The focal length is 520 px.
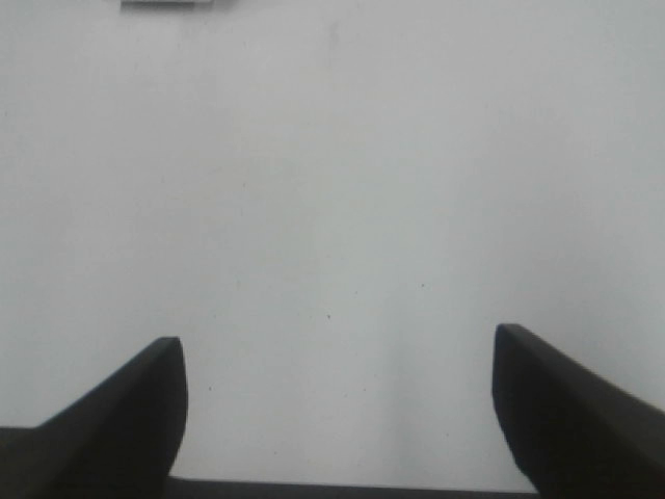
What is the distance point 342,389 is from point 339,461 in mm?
40

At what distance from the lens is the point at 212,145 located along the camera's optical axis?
1.270 feet

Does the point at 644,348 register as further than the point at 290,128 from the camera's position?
No

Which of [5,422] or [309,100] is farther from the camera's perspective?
[309,100]

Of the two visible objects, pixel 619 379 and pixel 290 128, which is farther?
pixel 290 128

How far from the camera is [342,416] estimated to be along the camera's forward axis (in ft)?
1.046

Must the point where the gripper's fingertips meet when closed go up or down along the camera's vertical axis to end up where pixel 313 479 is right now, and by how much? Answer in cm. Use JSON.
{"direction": "down", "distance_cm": 10.7}

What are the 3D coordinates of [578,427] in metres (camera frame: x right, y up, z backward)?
(0.040, -0.032, -0.086)

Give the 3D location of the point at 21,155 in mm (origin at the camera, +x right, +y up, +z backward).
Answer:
(-230, 55, -387)

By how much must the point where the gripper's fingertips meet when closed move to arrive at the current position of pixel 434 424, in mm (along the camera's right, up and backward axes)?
(57, -78, -200)

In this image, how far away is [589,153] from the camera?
0.380m

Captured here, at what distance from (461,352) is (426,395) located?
35 mm

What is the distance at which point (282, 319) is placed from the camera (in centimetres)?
34.0

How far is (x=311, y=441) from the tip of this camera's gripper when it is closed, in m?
0.218

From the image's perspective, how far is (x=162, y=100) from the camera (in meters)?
0.401

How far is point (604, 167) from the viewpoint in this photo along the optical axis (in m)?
0.375

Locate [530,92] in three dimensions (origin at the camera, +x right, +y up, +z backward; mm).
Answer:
(151, 105, -399)

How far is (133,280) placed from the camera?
1.160 ft

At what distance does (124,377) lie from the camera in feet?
0.312

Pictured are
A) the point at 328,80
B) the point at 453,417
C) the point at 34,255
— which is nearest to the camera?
the point at 453,417

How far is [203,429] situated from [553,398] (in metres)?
0.271

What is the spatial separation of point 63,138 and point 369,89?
0.233 metres

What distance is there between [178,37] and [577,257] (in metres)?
0.343

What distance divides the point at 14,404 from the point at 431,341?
0.871 ft

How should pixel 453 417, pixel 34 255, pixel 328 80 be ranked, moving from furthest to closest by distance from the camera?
pixel 328 80
pixel 34 255
pixel 453 417

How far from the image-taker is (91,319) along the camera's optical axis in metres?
0.345

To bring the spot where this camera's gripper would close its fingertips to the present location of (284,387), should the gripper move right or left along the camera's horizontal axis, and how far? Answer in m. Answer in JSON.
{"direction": "left", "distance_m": 0.035}
